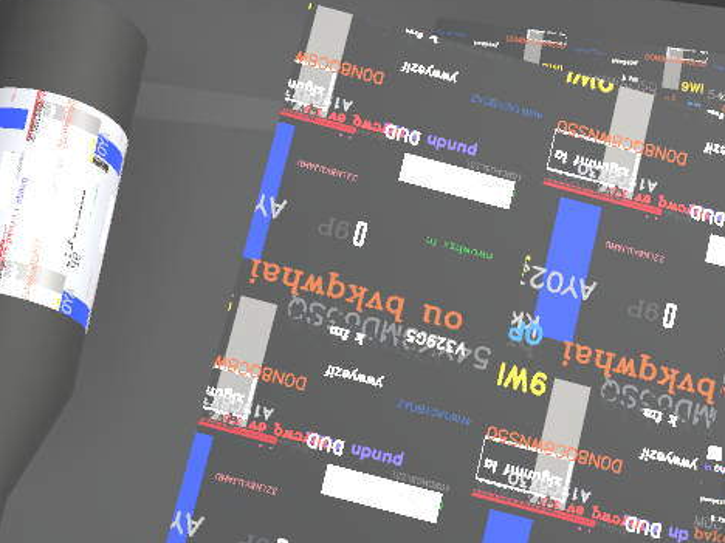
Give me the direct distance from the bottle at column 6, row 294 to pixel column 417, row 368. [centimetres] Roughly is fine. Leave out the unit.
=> 14
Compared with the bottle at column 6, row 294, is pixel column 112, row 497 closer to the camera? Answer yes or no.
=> no
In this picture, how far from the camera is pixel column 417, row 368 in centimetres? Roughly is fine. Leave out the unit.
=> 42
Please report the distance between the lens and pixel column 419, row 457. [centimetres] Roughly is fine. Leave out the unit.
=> 41
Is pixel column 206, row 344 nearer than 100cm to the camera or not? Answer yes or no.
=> yes
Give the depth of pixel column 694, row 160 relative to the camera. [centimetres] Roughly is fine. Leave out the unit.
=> 44
